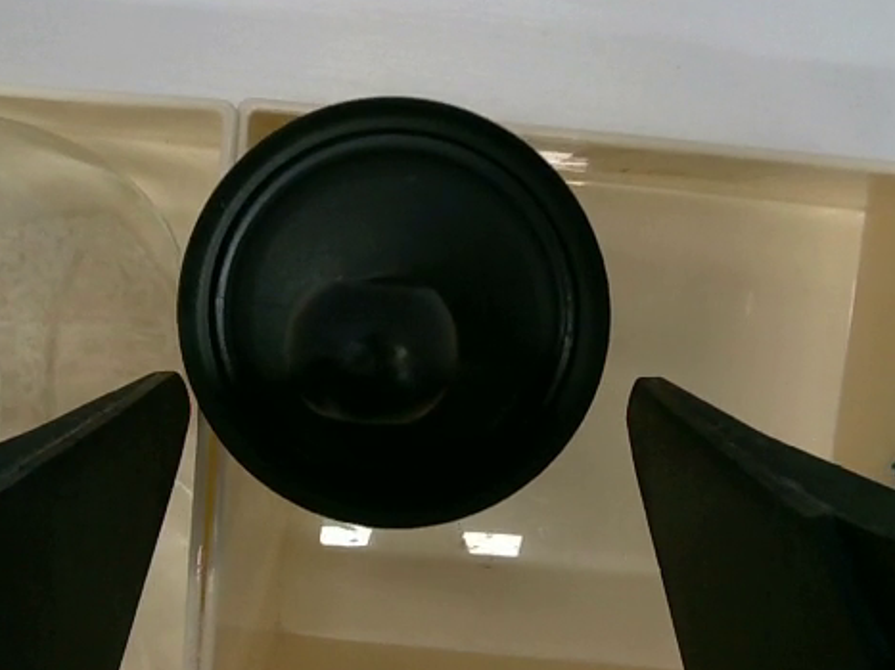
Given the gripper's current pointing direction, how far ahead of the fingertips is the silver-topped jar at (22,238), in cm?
Looks like 6.8 cm.

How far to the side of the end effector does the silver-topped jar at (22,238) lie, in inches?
4.5 in to the left to line up with the silver-topped jar at (22,238).

